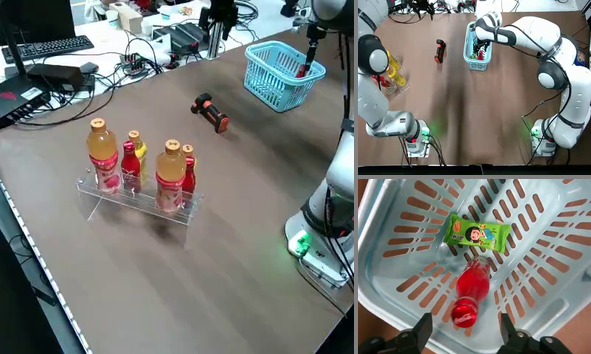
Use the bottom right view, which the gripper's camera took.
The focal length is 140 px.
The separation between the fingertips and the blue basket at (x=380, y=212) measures 14.0 cm.
